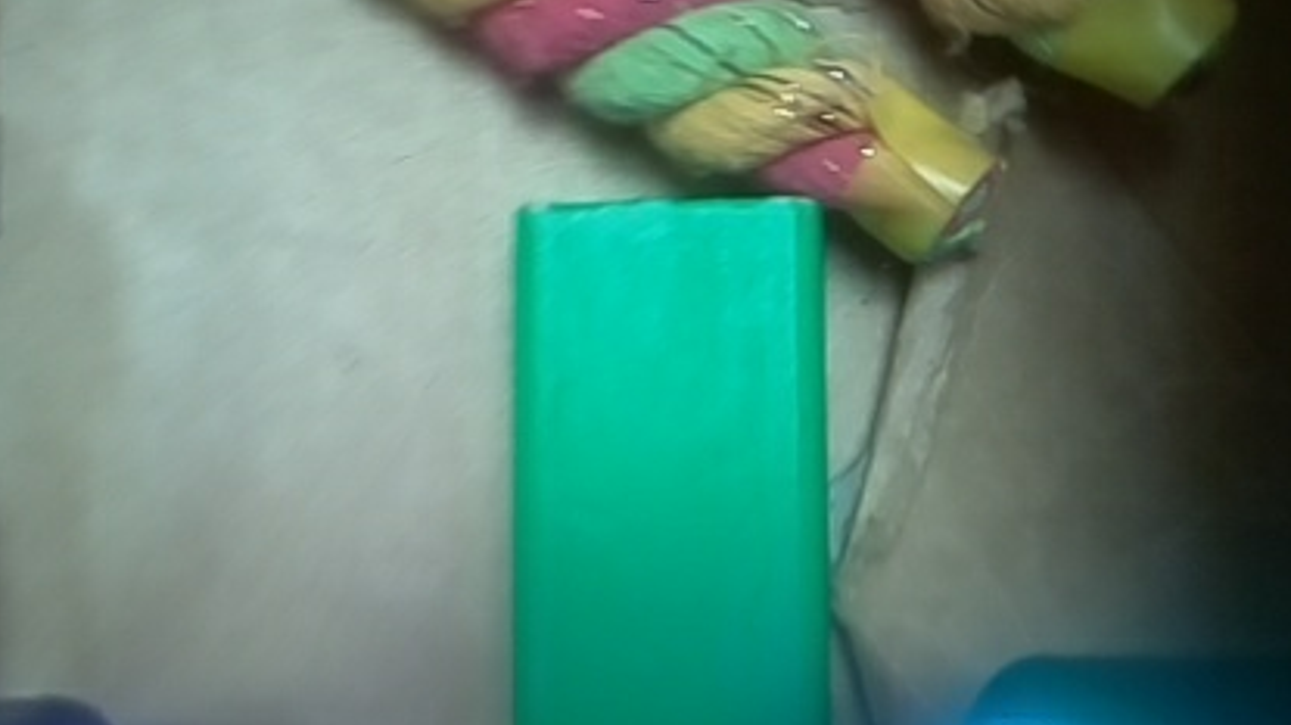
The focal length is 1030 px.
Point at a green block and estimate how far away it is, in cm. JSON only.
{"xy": [667, 474], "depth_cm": 9.5}
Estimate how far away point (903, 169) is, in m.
0.093
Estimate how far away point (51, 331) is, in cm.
11.0
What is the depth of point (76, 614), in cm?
10.9
